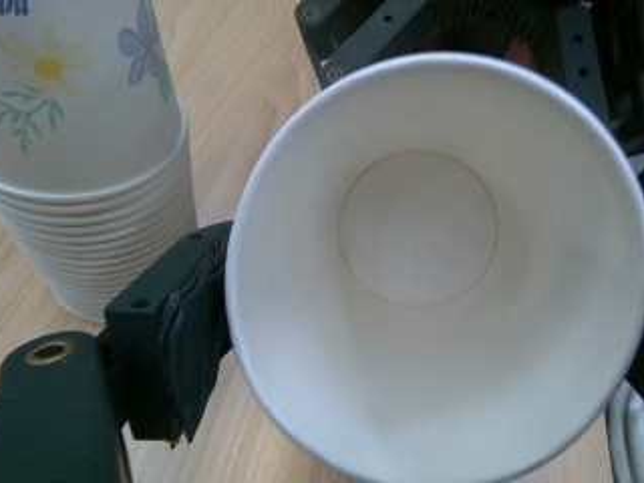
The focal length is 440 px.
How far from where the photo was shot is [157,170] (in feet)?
0.52

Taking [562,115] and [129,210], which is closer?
[562,115]

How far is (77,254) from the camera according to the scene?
17.2 centimetres

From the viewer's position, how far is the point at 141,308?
0.07 meters

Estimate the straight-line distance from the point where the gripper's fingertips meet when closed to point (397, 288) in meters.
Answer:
0.01

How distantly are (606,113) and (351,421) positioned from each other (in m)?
0.11

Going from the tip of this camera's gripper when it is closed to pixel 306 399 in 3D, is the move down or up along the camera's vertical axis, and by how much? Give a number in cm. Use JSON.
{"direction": "down", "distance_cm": 2.2}

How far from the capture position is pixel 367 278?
0.406ft

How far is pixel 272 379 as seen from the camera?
0.252ft

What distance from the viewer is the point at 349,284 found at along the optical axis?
11.7 cm

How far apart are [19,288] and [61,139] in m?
0.13

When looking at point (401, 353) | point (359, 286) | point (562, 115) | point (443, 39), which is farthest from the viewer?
point (443, 39)

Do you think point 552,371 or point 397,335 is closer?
point 552,371

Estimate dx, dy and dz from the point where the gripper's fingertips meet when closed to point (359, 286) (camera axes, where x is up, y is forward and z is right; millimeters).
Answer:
(-6, 11, -10)

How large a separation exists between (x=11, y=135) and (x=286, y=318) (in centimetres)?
10.1

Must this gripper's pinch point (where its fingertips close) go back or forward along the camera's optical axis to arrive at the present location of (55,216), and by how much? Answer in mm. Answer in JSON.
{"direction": "forward", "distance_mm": 42}

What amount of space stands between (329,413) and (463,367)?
0.03m

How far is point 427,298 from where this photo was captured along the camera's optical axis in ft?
0.40

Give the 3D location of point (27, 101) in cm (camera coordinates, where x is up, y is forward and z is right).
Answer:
(3.7, 12.3, -7.8)

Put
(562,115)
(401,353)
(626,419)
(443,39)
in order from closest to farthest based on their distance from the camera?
1. (562,115)
2. (401,353)
3. (443,39)
4. (626,419)

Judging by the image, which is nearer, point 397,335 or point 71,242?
point 397,335

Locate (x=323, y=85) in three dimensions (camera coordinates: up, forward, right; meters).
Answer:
(0.049, 0.138, 0.001)

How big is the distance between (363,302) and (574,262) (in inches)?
2.15

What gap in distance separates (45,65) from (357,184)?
8.6 cm

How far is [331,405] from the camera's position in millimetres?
82

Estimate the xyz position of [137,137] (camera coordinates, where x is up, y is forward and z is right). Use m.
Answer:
(0.033, 0.144, -0.058)

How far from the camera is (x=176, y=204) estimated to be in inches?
7.11
